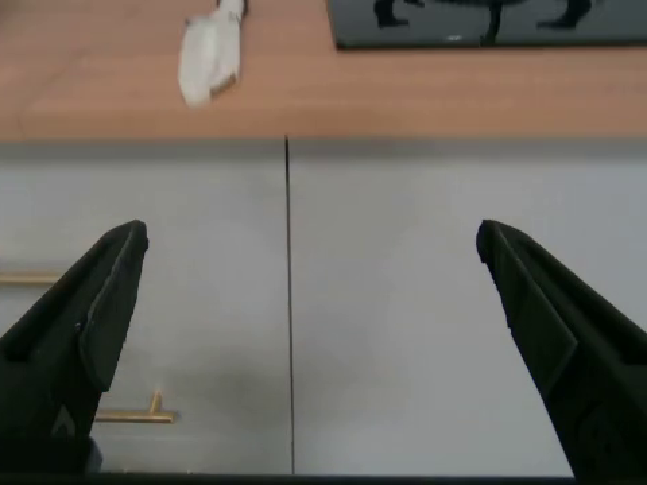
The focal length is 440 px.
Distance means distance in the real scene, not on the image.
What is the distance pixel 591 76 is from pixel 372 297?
23.8 centimetres

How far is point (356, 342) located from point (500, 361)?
0.177 meters

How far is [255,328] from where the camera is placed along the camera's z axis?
44.8cm

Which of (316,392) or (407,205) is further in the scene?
(316,392)

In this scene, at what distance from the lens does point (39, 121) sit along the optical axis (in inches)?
9.69

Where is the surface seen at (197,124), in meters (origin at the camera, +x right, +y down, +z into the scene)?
(-0.077, -0.072, 0.261)

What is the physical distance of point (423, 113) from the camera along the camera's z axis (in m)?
0.272

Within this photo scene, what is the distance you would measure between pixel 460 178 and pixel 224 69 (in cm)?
17.8

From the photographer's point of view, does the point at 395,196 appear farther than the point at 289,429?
No

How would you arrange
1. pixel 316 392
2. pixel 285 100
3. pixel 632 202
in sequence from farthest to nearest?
1. pixel 316 392
2. pixel 632 202
3. pixel 285 100

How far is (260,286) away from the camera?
0.397 m

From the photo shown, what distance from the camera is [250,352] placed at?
1.587 ft

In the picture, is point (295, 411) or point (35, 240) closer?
point (35, 240)

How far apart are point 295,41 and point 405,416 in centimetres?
51.1

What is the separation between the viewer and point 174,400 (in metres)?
0.565

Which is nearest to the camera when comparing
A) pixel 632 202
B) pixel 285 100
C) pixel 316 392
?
pixel 285 100

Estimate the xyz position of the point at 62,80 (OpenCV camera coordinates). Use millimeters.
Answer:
(-168, -105, 266)

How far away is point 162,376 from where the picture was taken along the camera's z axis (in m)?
0.512

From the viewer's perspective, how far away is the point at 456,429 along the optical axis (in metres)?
0.629

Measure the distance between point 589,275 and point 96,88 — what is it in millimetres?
426

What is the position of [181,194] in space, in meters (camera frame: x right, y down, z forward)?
(-0.104, -0.035, 0.312)

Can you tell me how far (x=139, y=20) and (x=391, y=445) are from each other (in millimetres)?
631

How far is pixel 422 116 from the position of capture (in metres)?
0.273
